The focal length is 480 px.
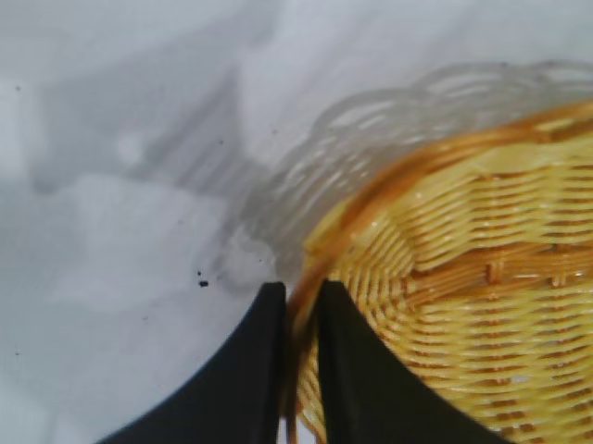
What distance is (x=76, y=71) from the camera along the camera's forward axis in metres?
0.12

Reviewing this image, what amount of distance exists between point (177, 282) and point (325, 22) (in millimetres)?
91

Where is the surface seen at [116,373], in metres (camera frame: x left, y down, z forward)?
(0.063, 0.056, 0.163)

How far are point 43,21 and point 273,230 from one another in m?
0.08

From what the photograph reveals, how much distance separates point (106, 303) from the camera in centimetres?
15.2

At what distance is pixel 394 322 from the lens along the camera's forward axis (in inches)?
5.61

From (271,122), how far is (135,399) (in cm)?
10.8

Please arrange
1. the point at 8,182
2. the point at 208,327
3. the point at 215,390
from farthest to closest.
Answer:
the point at 208,327 → the point at 8,182 → the point at 215,390

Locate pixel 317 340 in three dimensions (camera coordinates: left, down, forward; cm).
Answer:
(-0.4, 3.1, 11.4)

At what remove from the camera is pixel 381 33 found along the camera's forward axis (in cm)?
13.6

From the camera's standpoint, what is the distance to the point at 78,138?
0.431 ft

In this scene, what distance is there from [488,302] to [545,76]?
7.1cm

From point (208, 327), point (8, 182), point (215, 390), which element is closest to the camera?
point (215, 390)

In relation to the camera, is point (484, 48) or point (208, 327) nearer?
point (484, 48)

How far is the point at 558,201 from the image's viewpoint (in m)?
0.14

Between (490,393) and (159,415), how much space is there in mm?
121

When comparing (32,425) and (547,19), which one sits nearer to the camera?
(547,19)

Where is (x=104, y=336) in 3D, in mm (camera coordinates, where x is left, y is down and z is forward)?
(64, 41, 157)

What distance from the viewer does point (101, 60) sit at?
125mm

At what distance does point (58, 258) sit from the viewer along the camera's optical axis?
0.14m

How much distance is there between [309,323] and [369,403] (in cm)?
5.0

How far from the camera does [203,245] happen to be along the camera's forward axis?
0.15 metres
